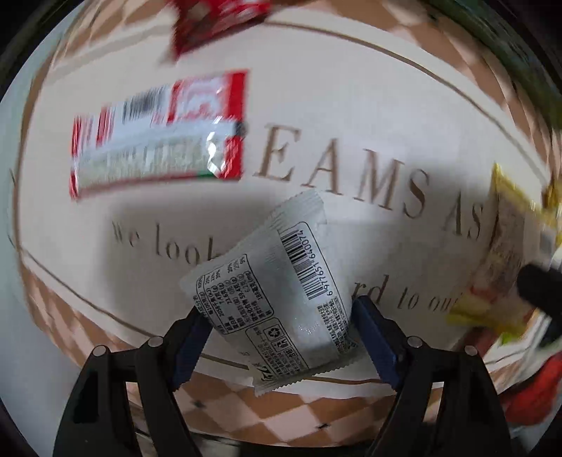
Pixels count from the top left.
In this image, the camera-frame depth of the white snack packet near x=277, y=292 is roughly 9 cm.
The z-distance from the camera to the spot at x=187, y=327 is 8 cm.
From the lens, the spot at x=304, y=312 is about 9 cm away.
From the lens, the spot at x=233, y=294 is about 9 cm away.
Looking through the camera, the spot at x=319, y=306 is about 9 cm away.
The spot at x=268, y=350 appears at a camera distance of 10 cm.
